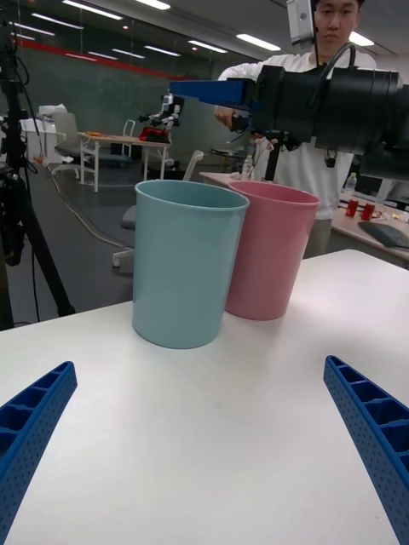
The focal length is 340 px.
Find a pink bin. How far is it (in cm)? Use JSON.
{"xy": [276, 232], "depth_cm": 48.2}
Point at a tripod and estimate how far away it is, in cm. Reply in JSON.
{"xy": [17, 215], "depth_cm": 74.6}
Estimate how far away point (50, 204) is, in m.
3.581
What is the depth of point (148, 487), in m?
0.280
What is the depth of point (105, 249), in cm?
273.0
